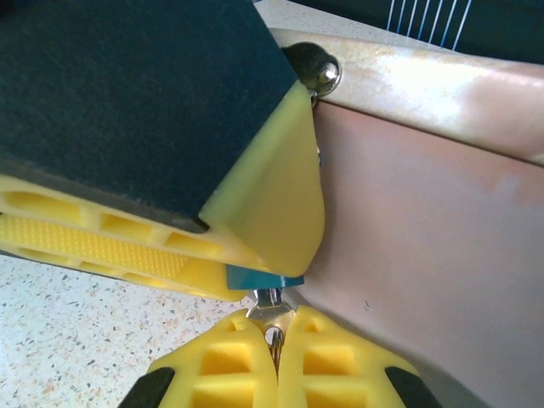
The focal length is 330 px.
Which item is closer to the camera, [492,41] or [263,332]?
[263,332]

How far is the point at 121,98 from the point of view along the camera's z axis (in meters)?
0.045

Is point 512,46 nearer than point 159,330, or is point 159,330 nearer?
point 159,330

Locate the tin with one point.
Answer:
[416, 246]

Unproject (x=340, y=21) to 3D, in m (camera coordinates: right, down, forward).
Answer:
(0.109, -0.302, 0.537)

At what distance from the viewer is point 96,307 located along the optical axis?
223 millimetres

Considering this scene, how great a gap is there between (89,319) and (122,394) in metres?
0.058

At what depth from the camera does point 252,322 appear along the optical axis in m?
0.084

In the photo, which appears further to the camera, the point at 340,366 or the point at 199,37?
the point at 340,366

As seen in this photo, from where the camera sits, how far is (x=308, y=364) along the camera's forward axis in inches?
2.79

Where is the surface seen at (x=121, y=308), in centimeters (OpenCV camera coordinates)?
(-10.1, 6.7, 22.1)

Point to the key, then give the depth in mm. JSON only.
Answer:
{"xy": [270, 308], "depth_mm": 90}

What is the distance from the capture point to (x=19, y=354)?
0.205 meters

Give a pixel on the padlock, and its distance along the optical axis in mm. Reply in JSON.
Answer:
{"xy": [255, 278], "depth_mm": 84}

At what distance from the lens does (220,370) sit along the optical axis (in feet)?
0.239

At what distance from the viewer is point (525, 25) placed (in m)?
0.387

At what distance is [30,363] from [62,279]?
0.058 meters

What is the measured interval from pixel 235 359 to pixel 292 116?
52 millimetres

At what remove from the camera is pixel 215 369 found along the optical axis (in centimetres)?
7.2

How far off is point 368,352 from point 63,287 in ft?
0.784
